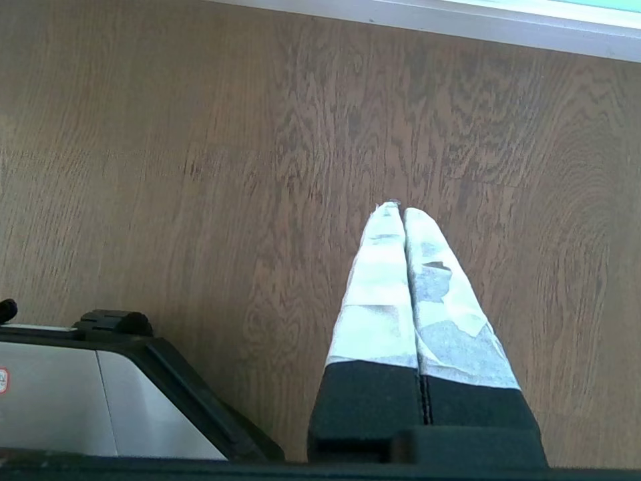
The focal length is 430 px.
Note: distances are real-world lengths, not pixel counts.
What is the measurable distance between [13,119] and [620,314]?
1006mm

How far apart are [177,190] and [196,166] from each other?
0.048 m

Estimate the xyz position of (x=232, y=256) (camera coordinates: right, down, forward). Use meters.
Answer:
(-0.134, 0.024, 0.678)

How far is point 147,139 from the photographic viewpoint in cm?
70.3

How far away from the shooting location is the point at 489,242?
64.6cm

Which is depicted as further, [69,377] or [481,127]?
[481,127]

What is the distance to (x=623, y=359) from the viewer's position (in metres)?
0.620

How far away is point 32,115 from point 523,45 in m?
0.790

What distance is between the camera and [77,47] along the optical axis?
724 millimetres

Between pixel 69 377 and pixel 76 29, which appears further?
pixel 76 29

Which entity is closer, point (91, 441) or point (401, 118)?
point (91, 441)

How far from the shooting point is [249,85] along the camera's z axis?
695 mm

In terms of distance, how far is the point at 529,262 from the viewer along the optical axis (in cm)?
63.9

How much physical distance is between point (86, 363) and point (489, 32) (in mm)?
692

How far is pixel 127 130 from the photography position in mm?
707

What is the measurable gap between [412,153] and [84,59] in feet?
1.791

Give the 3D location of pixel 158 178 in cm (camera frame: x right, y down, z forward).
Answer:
(-25.1, -9.6, 69.7)

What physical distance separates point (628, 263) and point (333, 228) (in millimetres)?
467

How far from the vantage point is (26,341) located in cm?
42.1

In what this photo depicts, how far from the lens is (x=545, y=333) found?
0.631 meters

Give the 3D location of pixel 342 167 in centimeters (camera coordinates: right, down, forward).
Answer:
(3.6, -11.4, 67.3)
